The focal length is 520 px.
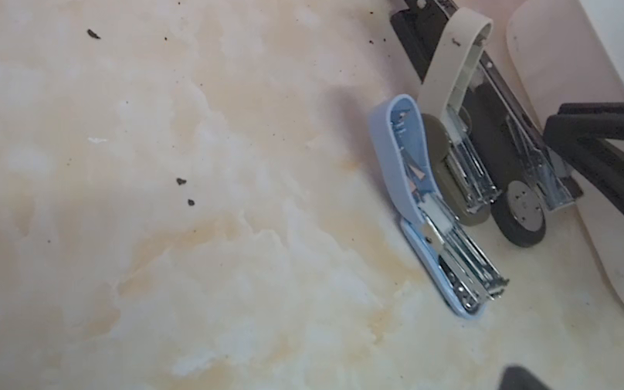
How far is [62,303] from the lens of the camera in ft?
0.599

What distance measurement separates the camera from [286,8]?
0.288 metres

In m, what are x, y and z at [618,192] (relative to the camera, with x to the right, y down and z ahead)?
(0.146, -0.005, 0.281)

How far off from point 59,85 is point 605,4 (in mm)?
430

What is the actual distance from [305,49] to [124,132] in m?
0.119

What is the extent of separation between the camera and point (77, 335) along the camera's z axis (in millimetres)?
183

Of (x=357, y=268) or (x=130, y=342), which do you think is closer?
(x=130, y=342)

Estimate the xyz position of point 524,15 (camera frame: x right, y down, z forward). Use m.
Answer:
(0.151, -0.124, 0.386)

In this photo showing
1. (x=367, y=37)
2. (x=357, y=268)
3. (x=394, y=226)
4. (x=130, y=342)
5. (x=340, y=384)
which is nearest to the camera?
(x=130, y=342)

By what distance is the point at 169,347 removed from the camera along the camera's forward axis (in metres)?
0.201

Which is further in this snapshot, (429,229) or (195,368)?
(429,229)

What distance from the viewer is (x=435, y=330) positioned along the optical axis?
279 millimetres

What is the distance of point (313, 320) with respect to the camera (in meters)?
0.240

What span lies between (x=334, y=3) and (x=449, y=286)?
0.163 m

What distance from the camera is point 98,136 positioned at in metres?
0.205

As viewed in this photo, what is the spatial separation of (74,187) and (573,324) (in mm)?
288

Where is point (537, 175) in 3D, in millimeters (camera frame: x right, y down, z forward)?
(127, -14, 324)

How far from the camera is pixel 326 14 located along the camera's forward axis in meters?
0.305

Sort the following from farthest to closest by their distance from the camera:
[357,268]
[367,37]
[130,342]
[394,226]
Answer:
1. [367,37]
2. [394,226]
3. [357,268]
4. [130,342]

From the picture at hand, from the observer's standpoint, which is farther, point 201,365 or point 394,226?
point 394,226

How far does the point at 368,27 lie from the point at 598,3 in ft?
0.755

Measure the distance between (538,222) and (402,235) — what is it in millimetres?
99

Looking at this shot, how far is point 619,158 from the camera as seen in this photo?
0.949 feet
